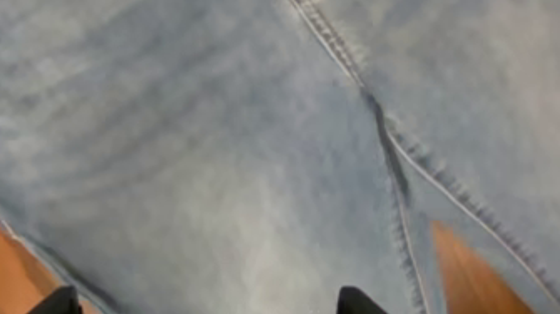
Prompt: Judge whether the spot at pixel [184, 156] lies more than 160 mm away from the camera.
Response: Yes

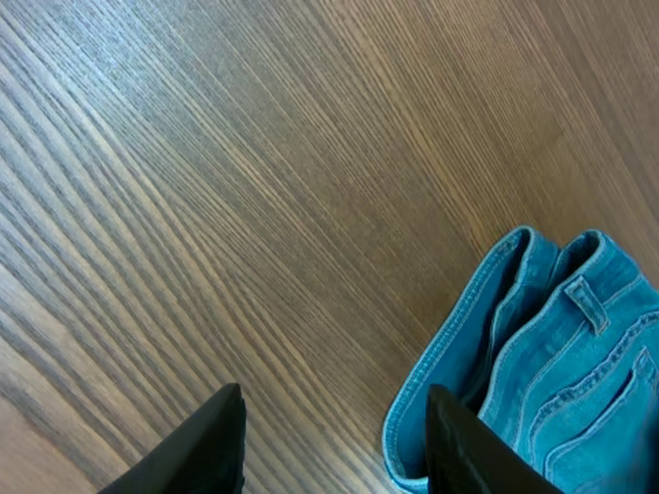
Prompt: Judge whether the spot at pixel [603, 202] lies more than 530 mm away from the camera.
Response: No

